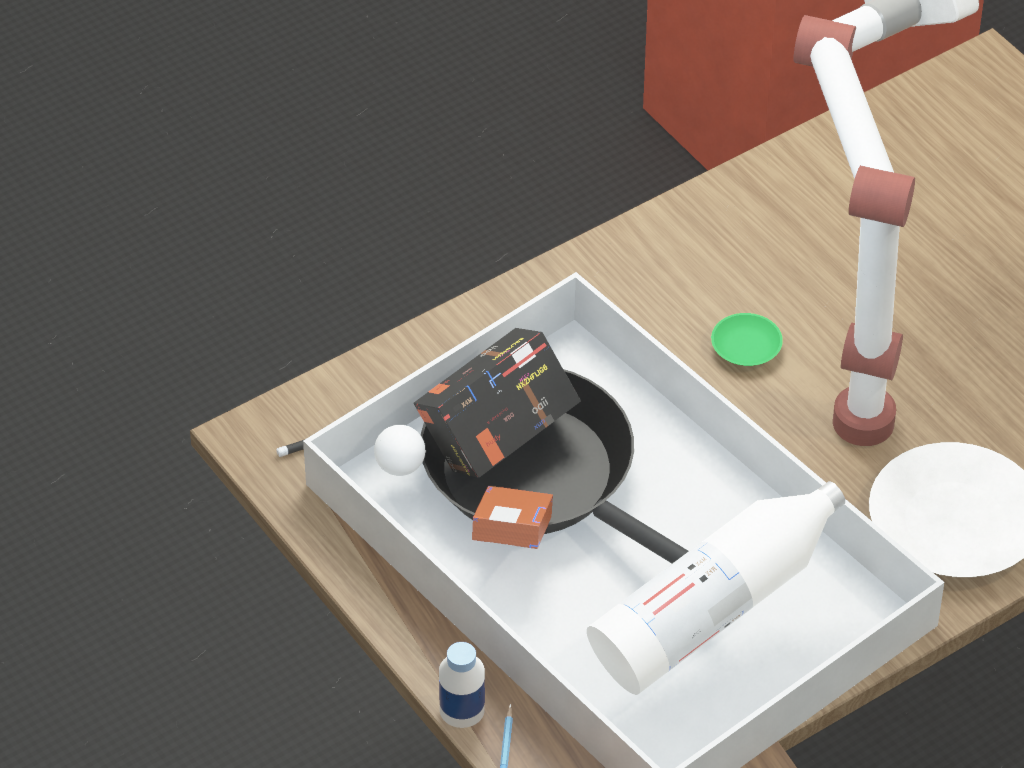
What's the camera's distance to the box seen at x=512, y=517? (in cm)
380
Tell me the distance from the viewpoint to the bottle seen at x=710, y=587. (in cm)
367
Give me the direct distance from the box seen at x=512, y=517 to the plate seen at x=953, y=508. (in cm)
51
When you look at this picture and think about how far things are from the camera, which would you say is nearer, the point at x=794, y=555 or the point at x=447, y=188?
point at x=794, y=555
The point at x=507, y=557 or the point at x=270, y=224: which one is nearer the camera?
point at x=507, y=557
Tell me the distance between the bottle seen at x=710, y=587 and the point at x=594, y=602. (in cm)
20
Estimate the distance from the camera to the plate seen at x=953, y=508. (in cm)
392
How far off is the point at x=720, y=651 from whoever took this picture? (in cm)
379
